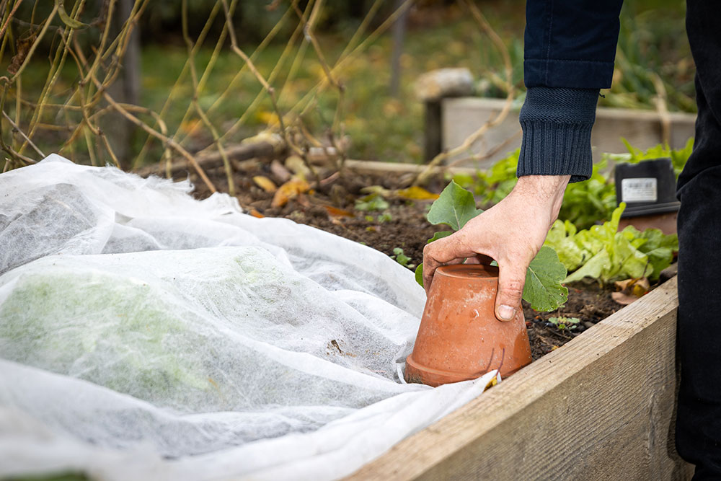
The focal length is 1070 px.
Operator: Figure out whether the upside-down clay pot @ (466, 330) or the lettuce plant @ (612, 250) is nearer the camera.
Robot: The upside-down clay pot
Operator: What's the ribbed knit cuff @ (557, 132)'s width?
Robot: 0.08 metres
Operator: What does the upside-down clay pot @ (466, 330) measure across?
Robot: 0.11 metres
